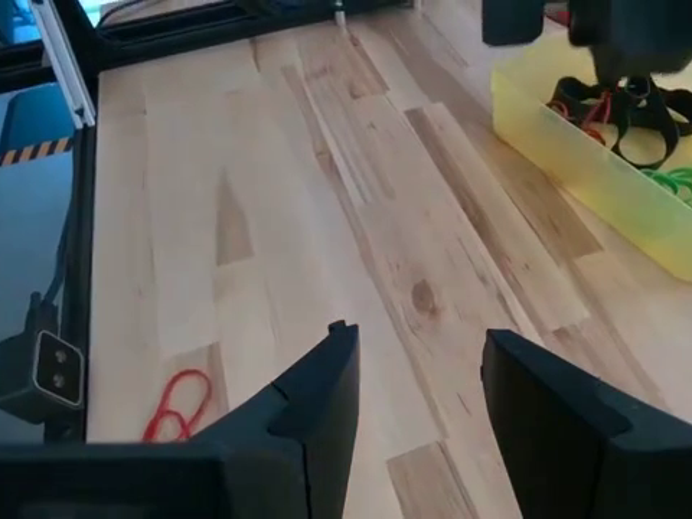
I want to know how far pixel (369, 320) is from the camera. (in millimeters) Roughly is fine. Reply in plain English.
The depth of pixel (369, 320) is 347 mm.

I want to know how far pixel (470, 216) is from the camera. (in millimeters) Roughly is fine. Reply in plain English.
The depth of pixel (470, 216) is 394 mm.

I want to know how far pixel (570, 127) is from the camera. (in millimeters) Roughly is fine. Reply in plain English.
The depth of pixel (570, 127) is 352 mm.

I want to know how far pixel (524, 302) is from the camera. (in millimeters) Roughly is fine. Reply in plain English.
The depth of pixel (524, 302) is 340 mm.

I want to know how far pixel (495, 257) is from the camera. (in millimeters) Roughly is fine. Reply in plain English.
The depth of pixel (495, 257) is 367 mm.

